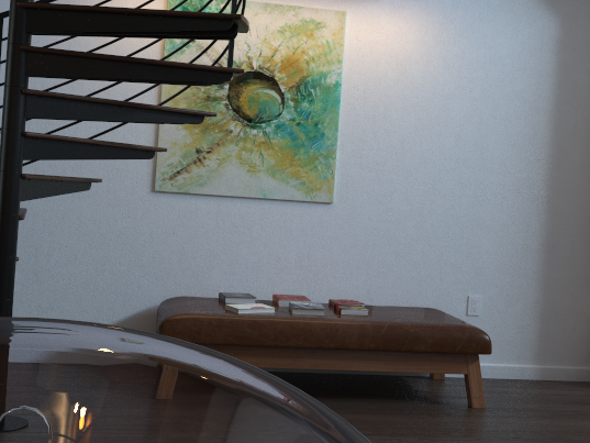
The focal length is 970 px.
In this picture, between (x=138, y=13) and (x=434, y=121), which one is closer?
(x=138, y=13)

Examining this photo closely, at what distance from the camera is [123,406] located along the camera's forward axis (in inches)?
27.5

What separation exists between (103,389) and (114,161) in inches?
209

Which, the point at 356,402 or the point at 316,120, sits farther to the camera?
the point at 316,120

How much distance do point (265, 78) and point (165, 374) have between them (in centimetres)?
538

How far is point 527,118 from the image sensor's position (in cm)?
623

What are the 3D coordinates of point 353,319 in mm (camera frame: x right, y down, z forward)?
(318, 531, 5300)

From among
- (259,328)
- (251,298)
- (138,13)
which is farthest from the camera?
(251,298)

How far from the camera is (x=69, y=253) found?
589 cm

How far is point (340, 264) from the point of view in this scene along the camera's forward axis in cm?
611

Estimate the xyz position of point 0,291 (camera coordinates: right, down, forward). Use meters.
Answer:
(-1.28, 0.31, 4.37)

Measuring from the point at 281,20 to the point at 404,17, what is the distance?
78 cm

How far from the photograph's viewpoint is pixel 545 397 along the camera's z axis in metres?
5.74

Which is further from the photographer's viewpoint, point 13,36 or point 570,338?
point 570,338

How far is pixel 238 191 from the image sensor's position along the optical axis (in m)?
6.00

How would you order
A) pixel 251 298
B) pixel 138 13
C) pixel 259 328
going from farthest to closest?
pixel 251 298, pixel 259 328, pixel 138 13

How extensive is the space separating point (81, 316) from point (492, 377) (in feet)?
8.55

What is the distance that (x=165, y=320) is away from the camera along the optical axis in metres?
5.10

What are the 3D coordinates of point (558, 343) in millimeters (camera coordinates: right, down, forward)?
(1733, 803, 6323)

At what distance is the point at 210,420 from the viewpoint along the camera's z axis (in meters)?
0.68

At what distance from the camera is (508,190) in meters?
6.24

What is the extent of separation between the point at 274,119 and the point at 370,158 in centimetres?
66

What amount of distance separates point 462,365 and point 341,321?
0.73 m
